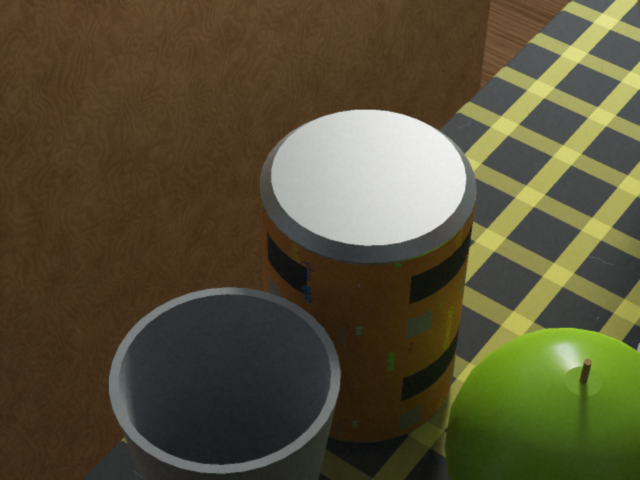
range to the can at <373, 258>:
16in.
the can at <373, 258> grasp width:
3in.
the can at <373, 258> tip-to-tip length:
5in.
